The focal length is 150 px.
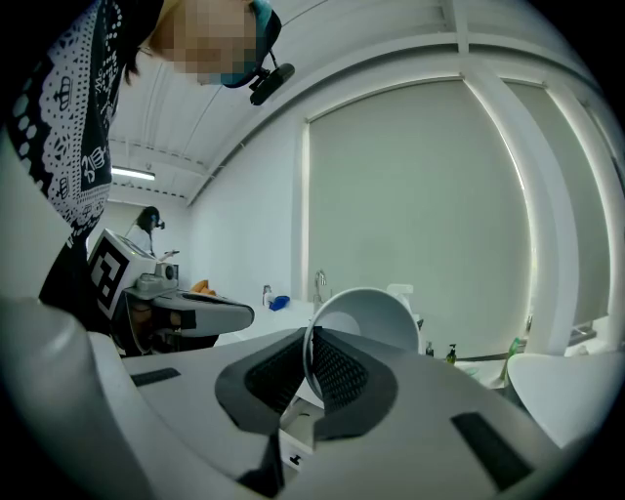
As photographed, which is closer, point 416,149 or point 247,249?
point 416,149

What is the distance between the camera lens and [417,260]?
724 mm

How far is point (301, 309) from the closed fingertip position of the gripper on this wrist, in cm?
80.7

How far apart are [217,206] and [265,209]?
1291 mm

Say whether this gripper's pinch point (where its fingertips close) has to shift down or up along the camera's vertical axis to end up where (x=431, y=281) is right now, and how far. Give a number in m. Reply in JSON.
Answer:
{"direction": "down", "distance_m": 0.098}

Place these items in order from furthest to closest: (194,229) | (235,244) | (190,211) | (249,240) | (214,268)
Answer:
(190,211) → (194,229) → (214,268) → (235,244) → (249,240)

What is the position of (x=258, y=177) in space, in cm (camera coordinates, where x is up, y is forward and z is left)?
(79.2, 133.8, 57.0)

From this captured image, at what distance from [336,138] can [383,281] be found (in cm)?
121.2

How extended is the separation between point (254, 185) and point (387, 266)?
1.42 meters

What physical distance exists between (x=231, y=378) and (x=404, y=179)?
107.7 centimetres

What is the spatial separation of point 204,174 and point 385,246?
10.581ft

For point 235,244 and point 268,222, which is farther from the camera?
point 235,244

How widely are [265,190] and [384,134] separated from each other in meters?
1.09

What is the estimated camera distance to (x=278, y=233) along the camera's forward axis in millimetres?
1087

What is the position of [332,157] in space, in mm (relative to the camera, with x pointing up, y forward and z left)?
(799, 1067, -153)

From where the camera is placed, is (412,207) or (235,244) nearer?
(412,207)

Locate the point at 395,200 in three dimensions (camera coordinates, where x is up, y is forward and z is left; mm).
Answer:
(333, 803, -500)

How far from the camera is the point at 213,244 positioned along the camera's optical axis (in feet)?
6.11

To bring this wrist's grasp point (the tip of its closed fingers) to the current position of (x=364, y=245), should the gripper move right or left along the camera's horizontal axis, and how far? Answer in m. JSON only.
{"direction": "right", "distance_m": 0.331}

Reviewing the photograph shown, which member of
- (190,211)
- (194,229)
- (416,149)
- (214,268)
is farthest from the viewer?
(190,211)

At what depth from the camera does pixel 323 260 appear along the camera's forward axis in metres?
1.06

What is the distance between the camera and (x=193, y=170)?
79.06 inches

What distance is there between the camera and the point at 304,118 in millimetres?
1208

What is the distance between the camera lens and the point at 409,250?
2.459 feet

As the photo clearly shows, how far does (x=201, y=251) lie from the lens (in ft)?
7.15

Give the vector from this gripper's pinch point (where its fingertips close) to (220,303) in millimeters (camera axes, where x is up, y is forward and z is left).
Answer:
(-4, 44, 103)

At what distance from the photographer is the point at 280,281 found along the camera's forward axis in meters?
1.04
